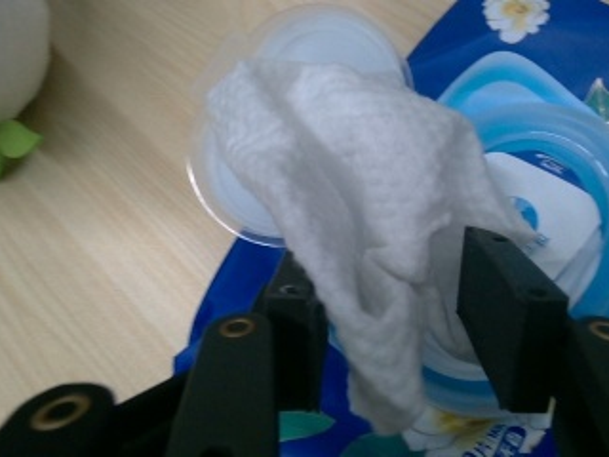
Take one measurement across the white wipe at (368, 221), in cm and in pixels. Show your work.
Real size: about 4.7 cm
Edge pixels: (296, 259), (484, 163)
Size in the image = sqrt((484 - 296)^2 + (259 - 163)^2) = 211 px
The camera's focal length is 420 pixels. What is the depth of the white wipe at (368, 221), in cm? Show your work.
Distance from the camera = focal length * real size / size in the image = 420 * 4.7 / 211 = 9.4 cm
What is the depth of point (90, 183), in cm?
20.0
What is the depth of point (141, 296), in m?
0.183
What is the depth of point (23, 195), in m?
0.202
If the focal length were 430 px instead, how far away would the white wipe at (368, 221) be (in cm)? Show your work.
Distance from the camera = focal length * real size / size in the image = 430 * 4.7 / 211 = 9.6 cm
